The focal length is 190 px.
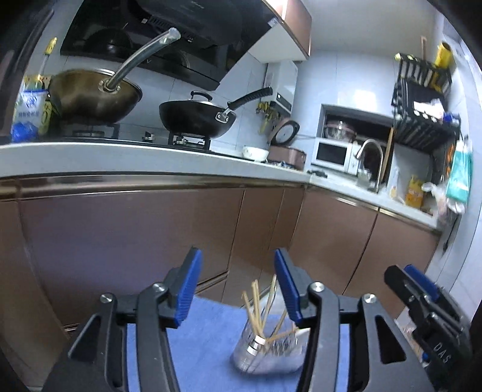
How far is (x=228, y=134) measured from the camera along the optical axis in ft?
3.886

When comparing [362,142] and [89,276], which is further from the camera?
[362,142]

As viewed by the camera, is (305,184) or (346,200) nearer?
(346,200)

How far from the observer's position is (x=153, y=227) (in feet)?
1.136

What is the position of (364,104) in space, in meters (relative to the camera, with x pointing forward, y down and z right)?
(1.138, -0.844, 1.078)

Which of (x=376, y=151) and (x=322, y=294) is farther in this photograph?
(x=376, y=151)

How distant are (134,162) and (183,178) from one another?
0.391 ft

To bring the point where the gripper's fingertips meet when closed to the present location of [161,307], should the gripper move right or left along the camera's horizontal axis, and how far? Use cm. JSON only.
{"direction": "left", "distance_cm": 3.4}

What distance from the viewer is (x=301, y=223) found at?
41.33 inches

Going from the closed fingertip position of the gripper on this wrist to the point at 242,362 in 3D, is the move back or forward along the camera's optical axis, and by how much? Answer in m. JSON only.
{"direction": "forward", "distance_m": 0.096}

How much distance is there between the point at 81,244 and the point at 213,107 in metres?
0.537

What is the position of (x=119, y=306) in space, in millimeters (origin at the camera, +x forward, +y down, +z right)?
(66, 50, -58)

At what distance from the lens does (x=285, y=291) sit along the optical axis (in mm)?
91

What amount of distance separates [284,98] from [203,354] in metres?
1.608

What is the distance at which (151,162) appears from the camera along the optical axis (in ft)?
0.972

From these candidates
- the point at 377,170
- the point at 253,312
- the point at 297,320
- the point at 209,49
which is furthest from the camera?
the point at 377,170

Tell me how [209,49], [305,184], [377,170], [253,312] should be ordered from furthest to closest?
[377,170], [305,184], [209,49], [253,312]

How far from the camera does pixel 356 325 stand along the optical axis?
6.2cm

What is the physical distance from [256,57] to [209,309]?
1.570m

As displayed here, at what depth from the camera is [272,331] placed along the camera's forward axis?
0.234m

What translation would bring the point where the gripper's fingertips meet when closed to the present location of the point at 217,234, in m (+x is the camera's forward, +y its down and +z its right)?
(0.388, 0.055, -0.060)

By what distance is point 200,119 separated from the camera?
57.6cm

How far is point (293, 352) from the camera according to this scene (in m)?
0.210

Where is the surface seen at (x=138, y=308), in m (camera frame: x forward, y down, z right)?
(0.062, 0.046, -0.044)

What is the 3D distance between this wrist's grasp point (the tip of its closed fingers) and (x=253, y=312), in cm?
17.3

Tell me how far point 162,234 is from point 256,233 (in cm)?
40.4

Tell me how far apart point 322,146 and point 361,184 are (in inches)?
17.98
